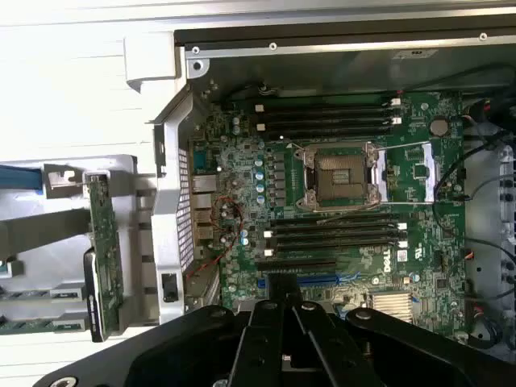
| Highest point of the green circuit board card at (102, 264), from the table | 3.1 in |
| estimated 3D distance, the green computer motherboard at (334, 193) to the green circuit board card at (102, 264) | 10.0 in |
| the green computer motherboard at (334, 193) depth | 14.1 in |
